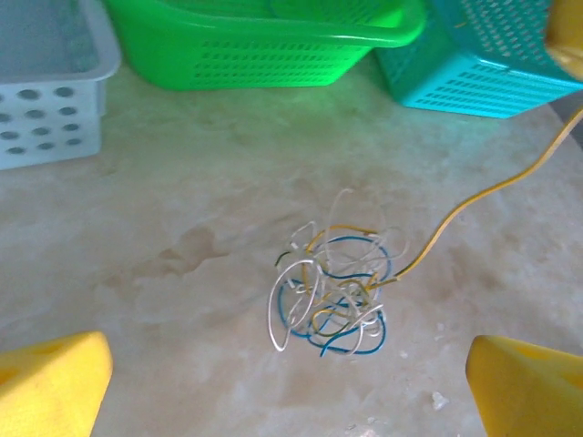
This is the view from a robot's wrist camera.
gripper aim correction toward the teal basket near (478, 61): 15.4 centimetres right / 6.2 centimetres up.
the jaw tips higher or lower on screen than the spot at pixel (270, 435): Higher.
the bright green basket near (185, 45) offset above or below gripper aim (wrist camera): 7.3 centimetres up.
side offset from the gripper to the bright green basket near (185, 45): 6.5 centimetres left.
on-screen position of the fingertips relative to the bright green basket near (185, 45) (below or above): Below.
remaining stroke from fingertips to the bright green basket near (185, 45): 18.0 centimetres.
